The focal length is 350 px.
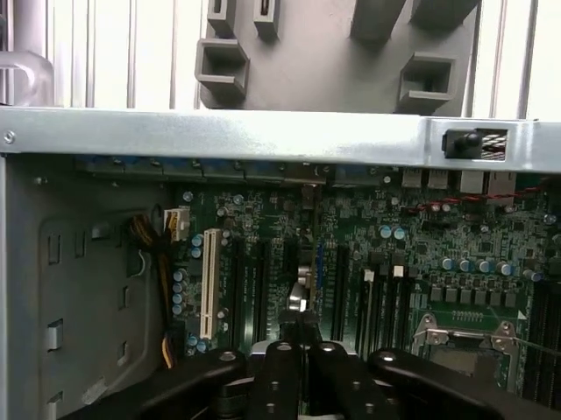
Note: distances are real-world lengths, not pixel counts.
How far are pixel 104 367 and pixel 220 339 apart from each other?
0.307 ft

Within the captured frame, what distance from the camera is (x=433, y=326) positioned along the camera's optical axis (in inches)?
10.29

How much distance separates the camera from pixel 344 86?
0.276 meters

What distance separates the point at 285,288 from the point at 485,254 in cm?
15.3

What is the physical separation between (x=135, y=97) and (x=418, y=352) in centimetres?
31.3

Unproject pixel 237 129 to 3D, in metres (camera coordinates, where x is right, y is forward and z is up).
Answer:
(-0.014, 0.120, 0.030)

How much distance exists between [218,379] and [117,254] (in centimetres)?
15.3

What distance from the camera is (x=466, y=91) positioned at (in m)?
0.270

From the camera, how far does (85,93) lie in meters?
0.302

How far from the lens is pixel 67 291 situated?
176mm

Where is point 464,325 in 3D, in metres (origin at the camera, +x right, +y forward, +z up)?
(0.140, 0.259, -0.085)

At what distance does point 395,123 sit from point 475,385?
0.258ft

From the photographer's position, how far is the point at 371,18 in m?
0.244

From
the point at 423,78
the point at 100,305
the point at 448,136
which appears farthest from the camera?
the point at 423,78

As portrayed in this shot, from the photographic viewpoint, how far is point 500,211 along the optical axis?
9.88 inches

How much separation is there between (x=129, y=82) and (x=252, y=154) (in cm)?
23.5

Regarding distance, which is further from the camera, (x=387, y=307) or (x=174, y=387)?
(x=387, y=307)

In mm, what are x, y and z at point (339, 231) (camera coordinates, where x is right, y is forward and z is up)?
(46, 267, -13)

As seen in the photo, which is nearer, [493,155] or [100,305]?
[493,155]

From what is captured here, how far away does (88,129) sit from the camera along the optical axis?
0.415 ft

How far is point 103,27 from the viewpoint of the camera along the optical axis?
297 mm

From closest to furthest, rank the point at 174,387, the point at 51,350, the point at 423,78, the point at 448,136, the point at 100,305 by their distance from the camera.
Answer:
the point at 174,387
the point at 448,136
the point at 51,350
the point at 100,305
the point at 423,78

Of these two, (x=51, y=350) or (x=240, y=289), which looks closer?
(x=51, y=350)
